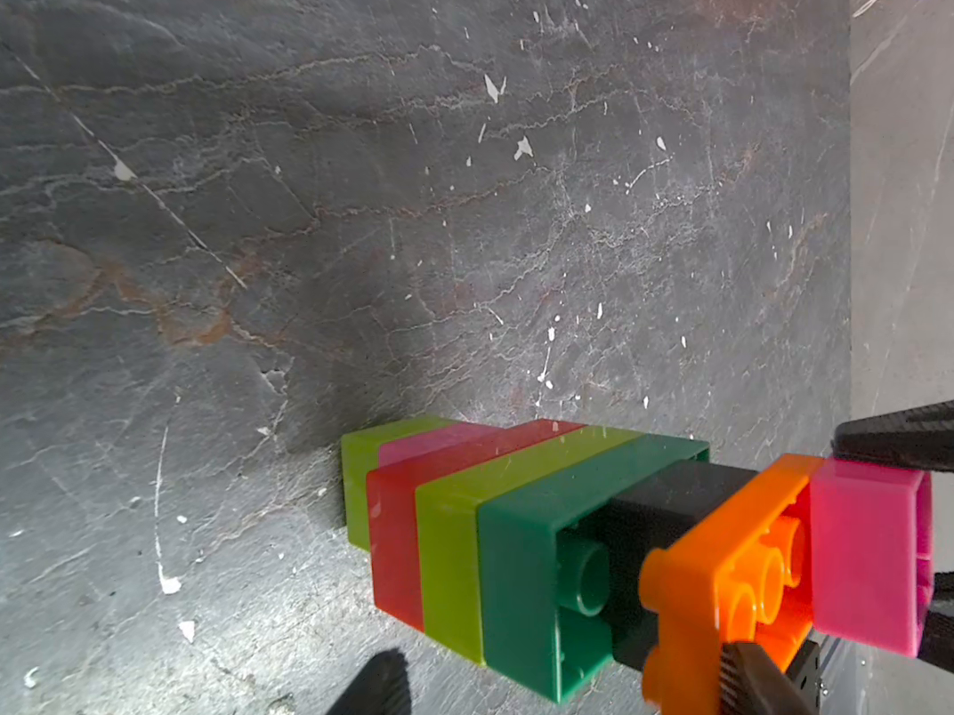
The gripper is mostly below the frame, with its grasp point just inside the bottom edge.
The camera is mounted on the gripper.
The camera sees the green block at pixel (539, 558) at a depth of 0.106 m.
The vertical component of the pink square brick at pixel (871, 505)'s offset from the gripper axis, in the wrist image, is 0.012 m up.
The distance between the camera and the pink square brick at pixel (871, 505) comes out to 0.115 m.
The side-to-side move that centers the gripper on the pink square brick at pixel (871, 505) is 0.059 m right.
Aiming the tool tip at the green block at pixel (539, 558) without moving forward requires 0.004 m left and 0.010 m up.
